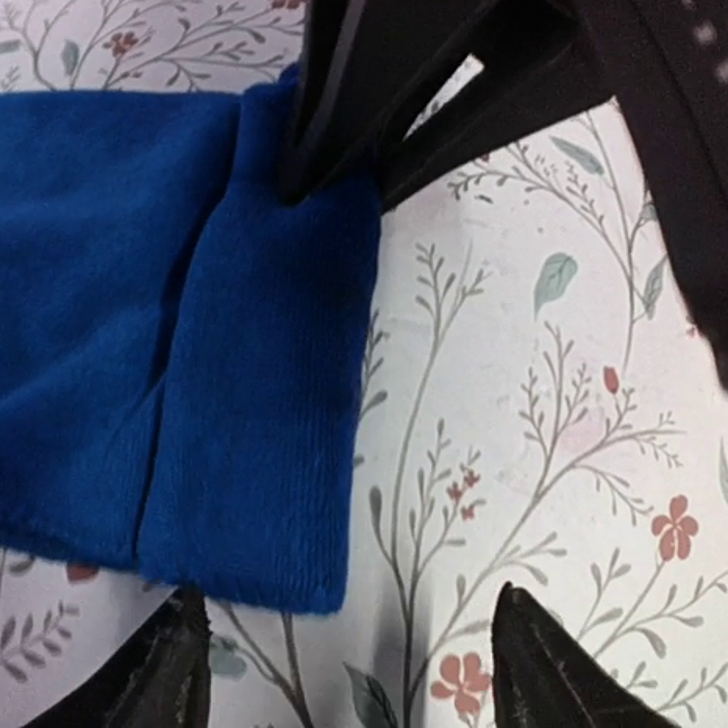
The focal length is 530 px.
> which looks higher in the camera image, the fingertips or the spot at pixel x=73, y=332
the spot at pixel x=73, y=332
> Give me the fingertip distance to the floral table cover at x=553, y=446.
roughly 0.07 meters
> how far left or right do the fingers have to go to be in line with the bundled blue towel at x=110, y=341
0.06 meters left
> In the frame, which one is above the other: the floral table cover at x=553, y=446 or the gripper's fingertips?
the floral table cover at x=553, y=446
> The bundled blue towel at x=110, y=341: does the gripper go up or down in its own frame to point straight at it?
up
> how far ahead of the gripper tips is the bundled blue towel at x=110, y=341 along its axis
roughly 0.05 meters
